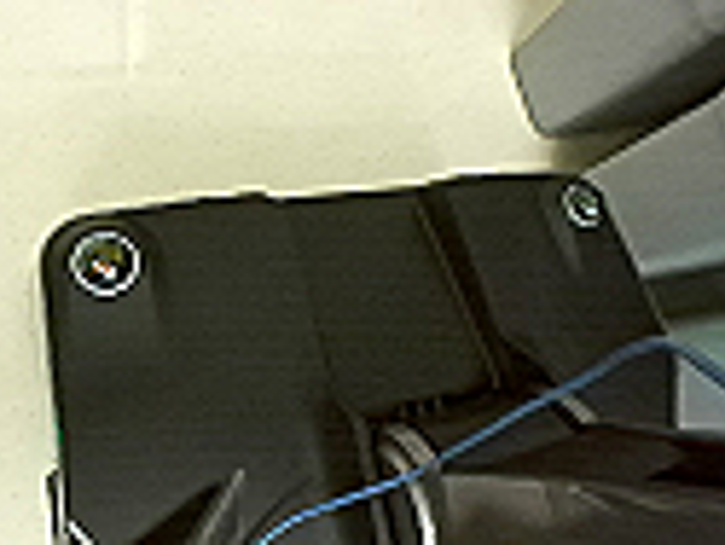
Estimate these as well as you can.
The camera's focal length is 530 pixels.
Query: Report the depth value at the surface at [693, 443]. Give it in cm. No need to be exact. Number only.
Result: 31
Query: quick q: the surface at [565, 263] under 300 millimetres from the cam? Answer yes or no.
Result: no
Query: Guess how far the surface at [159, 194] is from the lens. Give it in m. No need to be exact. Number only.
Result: 0.75
